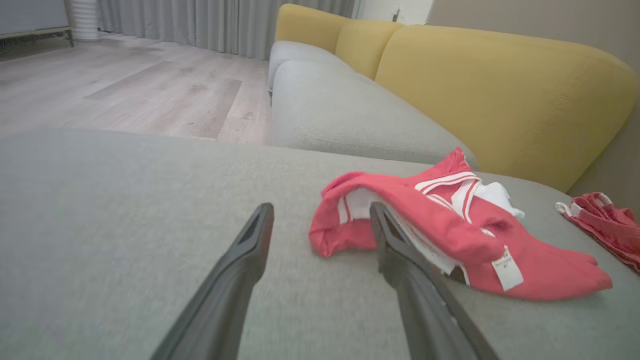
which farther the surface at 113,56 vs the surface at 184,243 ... the surface at 113,56
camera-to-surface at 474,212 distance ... 10.6 in
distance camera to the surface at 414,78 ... 45.0 in
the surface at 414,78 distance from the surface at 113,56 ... 96.1 in
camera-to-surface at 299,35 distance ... 96.6 in
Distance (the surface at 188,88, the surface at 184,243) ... 73.5 in
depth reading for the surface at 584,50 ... 22.0 in
